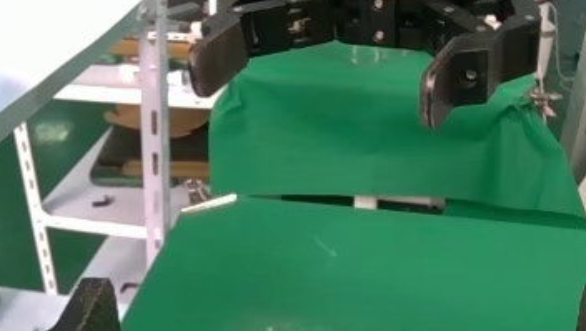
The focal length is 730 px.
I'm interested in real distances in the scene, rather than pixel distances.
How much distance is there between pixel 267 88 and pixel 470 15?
1.15m

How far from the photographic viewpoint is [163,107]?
2.678 feet

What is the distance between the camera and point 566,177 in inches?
54.59

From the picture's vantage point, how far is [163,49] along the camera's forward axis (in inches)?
31.04

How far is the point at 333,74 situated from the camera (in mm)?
1497

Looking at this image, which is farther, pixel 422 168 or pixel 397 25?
pixel 422 168

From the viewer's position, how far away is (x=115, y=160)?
2.01 meters

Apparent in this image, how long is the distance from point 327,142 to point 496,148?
0.34m

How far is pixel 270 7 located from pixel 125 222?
58.90 inches

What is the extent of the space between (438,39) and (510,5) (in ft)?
0.12

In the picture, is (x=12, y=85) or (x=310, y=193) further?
(x=310, y=193)

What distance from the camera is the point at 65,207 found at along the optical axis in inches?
72.52

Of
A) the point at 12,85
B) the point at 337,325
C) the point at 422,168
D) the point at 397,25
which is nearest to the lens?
the point at 397,25

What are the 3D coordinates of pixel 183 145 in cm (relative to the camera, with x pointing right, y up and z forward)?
(-25.8, 4.4, 173.8)

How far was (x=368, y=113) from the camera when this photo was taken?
147.4cm

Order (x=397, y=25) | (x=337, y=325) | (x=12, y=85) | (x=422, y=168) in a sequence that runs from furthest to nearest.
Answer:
1. (x=422, y=168)
2. (x=337, y=325)
3. (x=12, y=85)
4. (x=397, y=25)

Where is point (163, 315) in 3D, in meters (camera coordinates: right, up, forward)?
(-0.128, -0.149, 0.708)

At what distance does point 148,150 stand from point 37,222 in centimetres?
106.6

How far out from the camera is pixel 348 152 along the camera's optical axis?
4.921 feet

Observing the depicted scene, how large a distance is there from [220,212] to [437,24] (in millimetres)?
577

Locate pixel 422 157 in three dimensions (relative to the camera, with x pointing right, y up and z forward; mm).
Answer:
(262, 14, 1484)

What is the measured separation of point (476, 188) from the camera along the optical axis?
1468 millimetres
